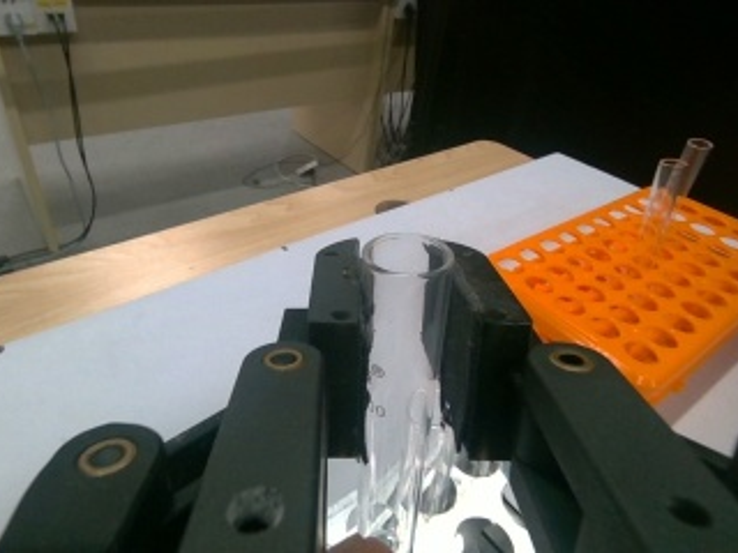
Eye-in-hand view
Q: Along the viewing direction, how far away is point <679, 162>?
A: 312 mm
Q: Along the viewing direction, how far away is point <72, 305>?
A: 344 mm
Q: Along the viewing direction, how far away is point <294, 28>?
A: 1540 mm
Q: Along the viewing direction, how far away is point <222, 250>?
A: 420 mm
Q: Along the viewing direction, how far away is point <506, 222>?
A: 467 mm
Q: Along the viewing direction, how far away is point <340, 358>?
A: 80 mm
